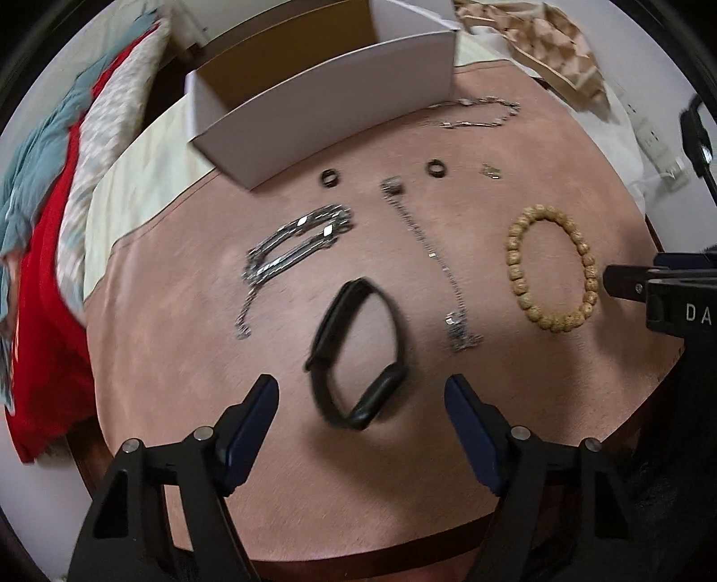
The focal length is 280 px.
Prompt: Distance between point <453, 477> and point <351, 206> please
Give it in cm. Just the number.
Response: 18.0

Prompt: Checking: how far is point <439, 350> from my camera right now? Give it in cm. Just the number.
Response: 14.6

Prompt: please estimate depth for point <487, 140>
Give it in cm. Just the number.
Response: 15.7

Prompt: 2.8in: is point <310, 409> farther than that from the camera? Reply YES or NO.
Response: YES

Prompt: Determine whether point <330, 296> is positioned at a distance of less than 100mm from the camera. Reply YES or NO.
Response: NO

